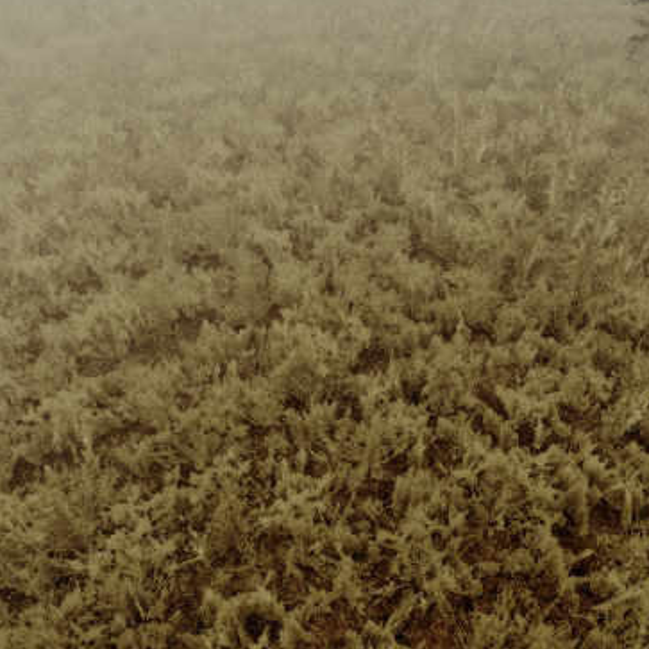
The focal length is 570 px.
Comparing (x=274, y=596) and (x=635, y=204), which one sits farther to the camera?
(x=635, y=204)

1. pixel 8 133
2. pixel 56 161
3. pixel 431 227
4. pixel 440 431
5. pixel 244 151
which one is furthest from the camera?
pixel 8 133

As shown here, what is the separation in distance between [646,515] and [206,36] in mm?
10684

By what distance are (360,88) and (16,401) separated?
6.77 metres

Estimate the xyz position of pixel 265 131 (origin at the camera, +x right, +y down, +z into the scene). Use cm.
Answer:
(-75, -261, 772)

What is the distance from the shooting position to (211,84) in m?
9.17

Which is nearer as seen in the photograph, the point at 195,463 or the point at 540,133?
the point at 195,463

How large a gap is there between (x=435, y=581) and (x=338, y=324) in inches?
101

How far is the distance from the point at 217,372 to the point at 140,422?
73cm

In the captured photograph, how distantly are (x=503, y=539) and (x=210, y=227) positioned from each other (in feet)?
14.3

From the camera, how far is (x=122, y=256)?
20.3 ft

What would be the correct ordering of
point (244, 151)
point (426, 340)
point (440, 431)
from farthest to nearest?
1. point (244, 151)
2. point (426, 340)
3. point (440, 431)

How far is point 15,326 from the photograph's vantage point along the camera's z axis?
210 inches

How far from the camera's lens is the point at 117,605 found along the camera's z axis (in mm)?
3845

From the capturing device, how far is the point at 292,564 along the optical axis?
3.95m

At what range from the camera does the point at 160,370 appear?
204 inches

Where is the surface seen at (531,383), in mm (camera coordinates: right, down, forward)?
(1801, 503, 4765)

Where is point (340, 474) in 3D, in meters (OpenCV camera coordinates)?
(0.15, 1.12, 4.40)

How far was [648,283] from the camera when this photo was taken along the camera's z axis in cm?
540

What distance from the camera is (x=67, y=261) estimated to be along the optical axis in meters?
6.24

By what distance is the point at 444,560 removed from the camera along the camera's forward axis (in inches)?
158

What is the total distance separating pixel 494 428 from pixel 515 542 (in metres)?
0.94
